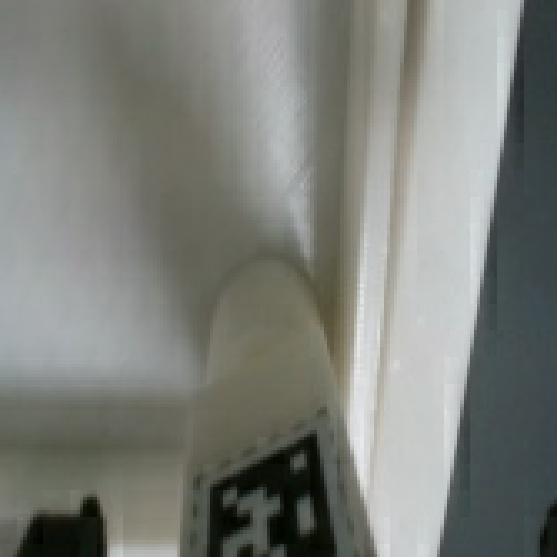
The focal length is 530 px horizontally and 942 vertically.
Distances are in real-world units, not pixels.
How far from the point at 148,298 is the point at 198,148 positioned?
0.028 meters

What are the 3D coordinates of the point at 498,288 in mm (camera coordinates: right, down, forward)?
(66, 2, 157)

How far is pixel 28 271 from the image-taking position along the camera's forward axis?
5.56 inches

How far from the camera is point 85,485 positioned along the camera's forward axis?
0.143 m

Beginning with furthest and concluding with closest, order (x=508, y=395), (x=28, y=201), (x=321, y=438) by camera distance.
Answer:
(x=508, y=395), (x=28, y=201), (x=321, y=438)

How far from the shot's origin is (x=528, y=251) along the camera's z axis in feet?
0.508

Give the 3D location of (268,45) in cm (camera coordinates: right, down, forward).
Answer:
(-0.3, -3.3, 13.3)

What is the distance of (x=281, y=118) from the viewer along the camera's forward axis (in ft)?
0.450

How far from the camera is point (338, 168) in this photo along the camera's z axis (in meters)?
0.141

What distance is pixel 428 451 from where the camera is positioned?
0.133 m

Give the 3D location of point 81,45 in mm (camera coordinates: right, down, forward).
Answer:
(-48, -32, 130)

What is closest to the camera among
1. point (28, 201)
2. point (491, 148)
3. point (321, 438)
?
point (321, 438)

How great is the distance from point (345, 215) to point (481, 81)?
4.2 centimetres

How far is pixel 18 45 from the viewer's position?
0.423 ft

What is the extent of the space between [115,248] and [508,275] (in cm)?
11.3

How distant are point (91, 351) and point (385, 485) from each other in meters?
0.082

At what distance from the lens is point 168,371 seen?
150 mm

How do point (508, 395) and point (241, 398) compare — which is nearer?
point (241, 398)

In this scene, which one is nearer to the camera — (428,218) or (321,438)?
(321,438)

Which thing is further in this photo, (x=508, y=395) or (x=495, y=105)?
(x=508, y=395)

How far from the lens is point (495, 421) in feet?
0.546

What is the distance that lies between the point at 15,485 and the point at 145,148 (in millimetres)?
60
